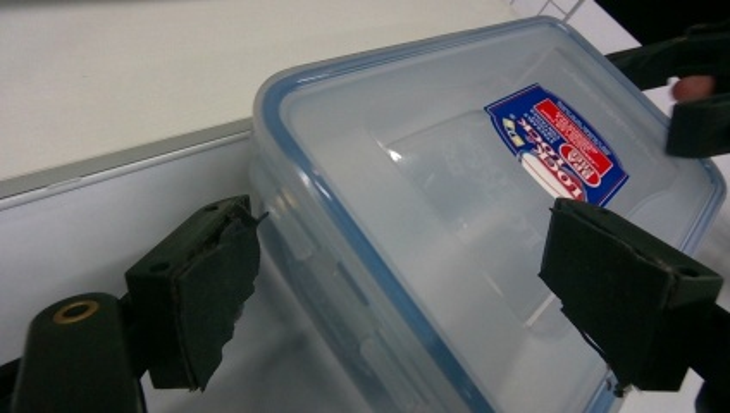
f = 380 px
Would you say the point at (43, 205) lies more than 0.2 m from where the camera is? Answer yes or no.
no
I'd like to know the distance between the point at (61, 284) and the point at (705, 150). Tell me briefly.
Just about 0.244 m.
What's the distance between the point at (88, 262) and the point at (226, 284)? Tell me briefly.
That's roughly 0.081 m.
Taking 0.07 m as the threshold, is the point at (88, 262) beyond it from the camera? Answer yes or no.
yes
Estimate the distance between the camera and the point at (191, 18). Tell me briefly.
About 0.181 m from the camera.
Which one is farther, camera-wise: the point at (699, 55) or the point at (705, 150)? Tell me briefly.
the point at (699, 55)
does the point at (226, 284) sit further than 0.1 m away from the lens
Answer yes or no.
no
